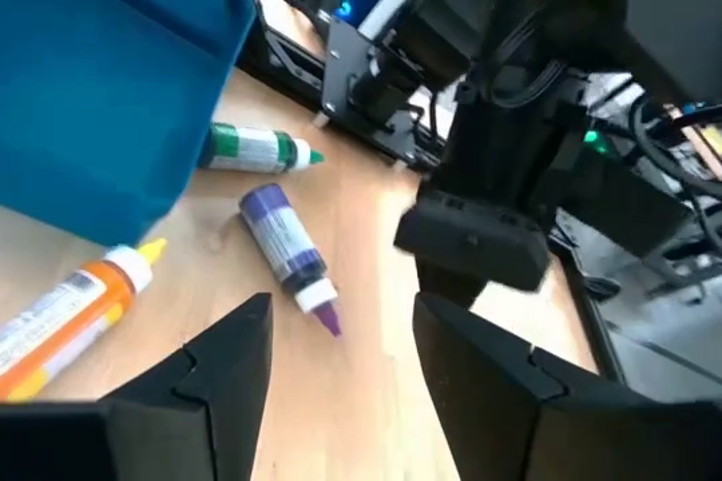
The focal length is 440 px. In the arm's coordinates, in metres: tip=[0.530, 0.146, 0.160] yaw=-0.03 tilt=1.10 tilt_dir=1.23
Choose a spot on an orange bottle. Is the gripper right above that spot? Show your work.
Orange bottle: pixel (40, 325)
Spot straight below the gripper: (160, 447)
Offset right in the picture ≈ -0.072 m
Offset up in the picture ≈ 0.035 m
Picture right, in the arm's axes = (cos(yaw), sin(yaw)) = (cos(-0.03), sin(-0.03)) = (1.000, -0.030)
Picture up, in the arm's axes = (-sin(yaw), cos(yaw)) = (0.030, 1.000)
Move = offset right × picture right + offset up × picture up = -0.072 × (1.000, -0.030) + 0.035 × (0.030, 1.000) = (-0.071, 0.037) m
New position = tip + move = (0.530, 0.146) + (-0.071, 0.037) = (0.459, 0.183) m
Length of the move = √((-0.071)² + 0.037²) = 0.080 m
Lined up (within 0.02 m)? 0.080 ≥ 0.02, so no
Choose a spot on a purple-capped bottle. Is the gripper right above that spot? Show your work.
Purple-capped bottle: pixel (288, 254)
Spot straight below the gripper: (160, 447)
Offset right in the picture ≈ 0.056 m
Offset up in the picture ≈ 0.128 m
Picture right, in the arm's axes = (cos(yaw), sin(yaw)) = (cos(-0.03), sin(-0.03)) = (1.000, -0.030)
Picture up, in the arm's axes = (-sin(yaw), cos(yaw)) = (0.030, 1.000)
Move = offset right × picture right + offset up × picture up = 0.056 × (1.000, -0.030) + 0.128 × (0.030, 1.000) = (0.060, 0.126) m
New position = tip + move = (0.530, 0.146) + (0.060, 0.126) = (0.590, 0.272) m
Length of the move = √(0.060² + 0.126²) = 0.140 m
Lined up (within 0.02 m)? 0.140 ≥ 0.02, so no
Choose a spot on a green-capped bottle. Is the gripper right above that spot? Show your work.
Green-capped bottle: pixel (257, 147)
Spot straight below the gripper: (160, 447)
Offset right in the picture ≈ 0.022 m
Offset up in the picture ≈ 0.213 m
Picture right, in the arm's axes = (cos(yaw), sin(yaw)) = (cos(-0.03), sin(-0.03)) = (1.000, -0.030)
Picture up, in the arm's axes = (-sin(yaw), cos(yaw)) = (0.030, 1.000)
Move = offset right × picture right + offset up × picture up = 0.022 × (1.000, -0.030) + 0.213 × (0.030, 1.000) = (0.028, 0.212) m
New position = tip + move = (0.530, 0.146) + (0.028, 0.212) = (0.558, 0.358) m
Length of the move = √(0.028² + 0.212²) = 0.214 m
Lined up (within 0.02 m)? 0.214 ≥ 0.02, so no
